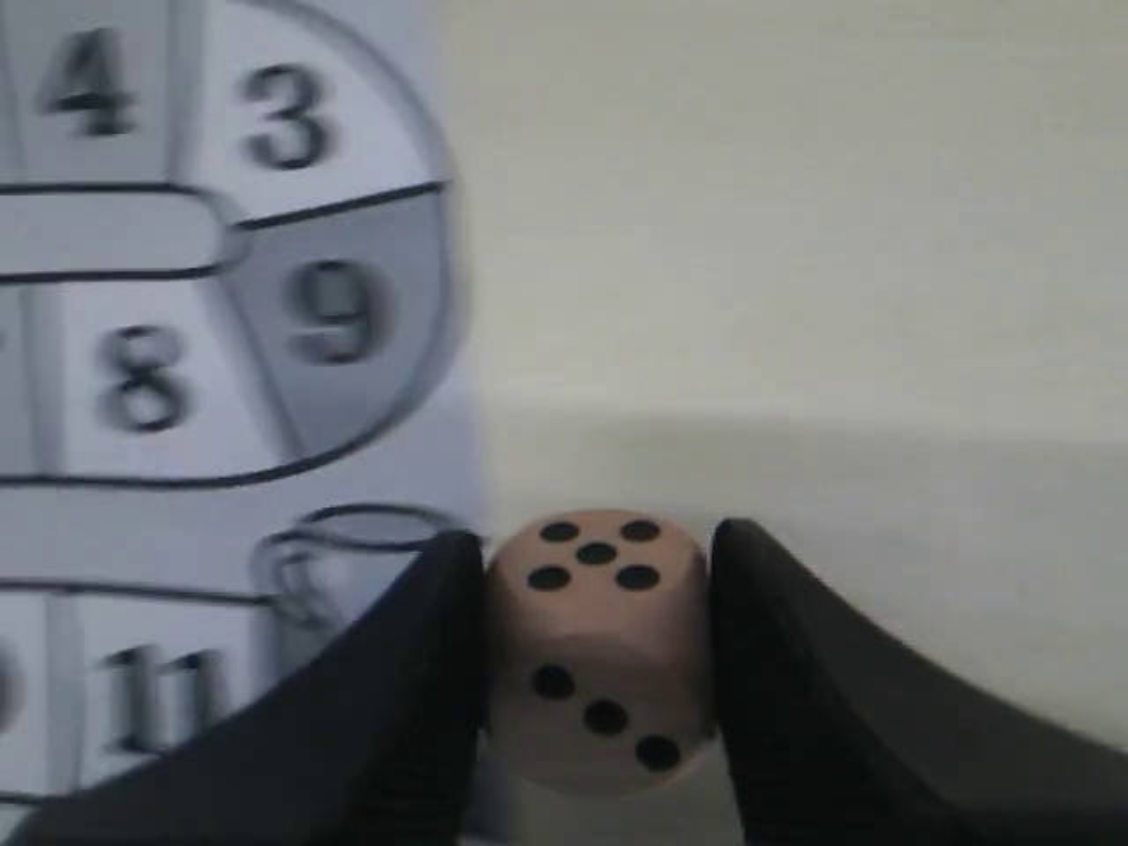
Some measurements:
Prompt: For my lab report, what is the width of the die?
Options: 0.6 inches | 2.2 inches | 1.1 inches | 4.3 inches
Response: 1.1 inches

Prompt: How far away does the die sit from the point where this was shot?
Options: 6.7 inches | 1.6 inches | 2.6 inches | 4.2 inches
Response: 4.2 inches

